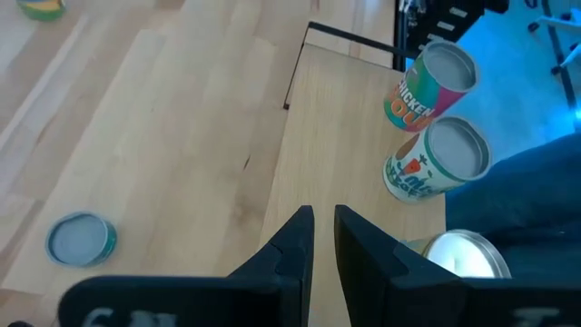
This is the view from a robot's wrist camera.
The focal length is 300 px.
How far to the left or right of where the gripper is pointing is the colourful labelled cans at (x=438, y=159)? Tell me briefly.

Estimate: 11.4 centimeters right.

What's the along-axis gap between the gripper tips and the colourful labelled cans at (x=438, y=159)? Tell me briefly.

Around 14.2 centimeters to go.

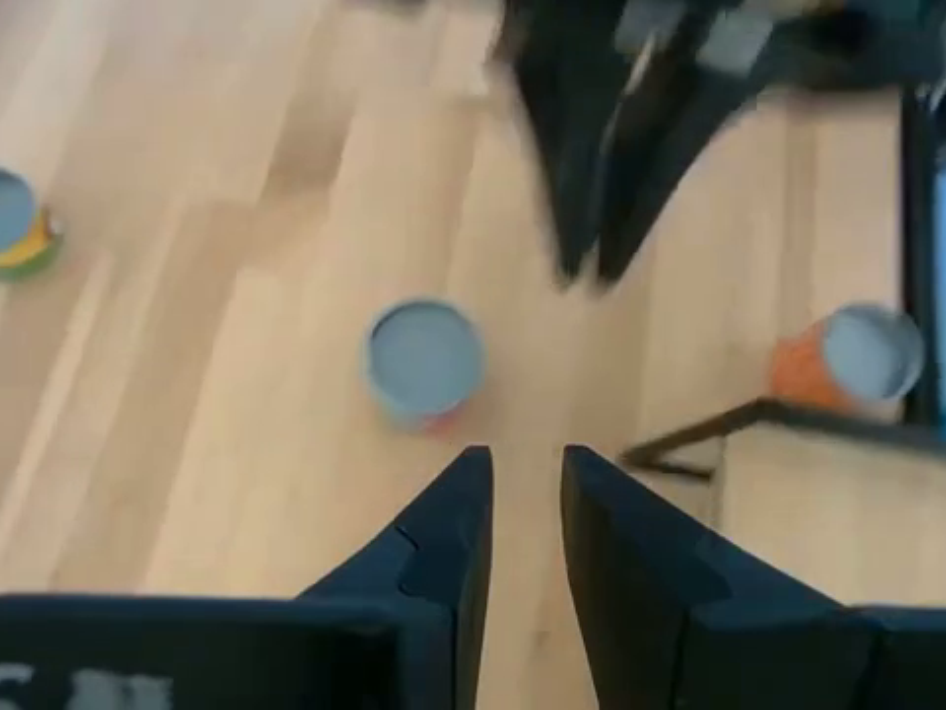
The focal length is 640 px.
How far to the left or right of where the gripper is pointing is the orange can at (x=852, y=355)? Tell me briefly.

Estimate: 23.1 centimeters right.

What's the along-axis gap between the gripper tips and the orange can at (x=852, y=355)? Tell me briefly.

Around 27.6 centimeters to go.

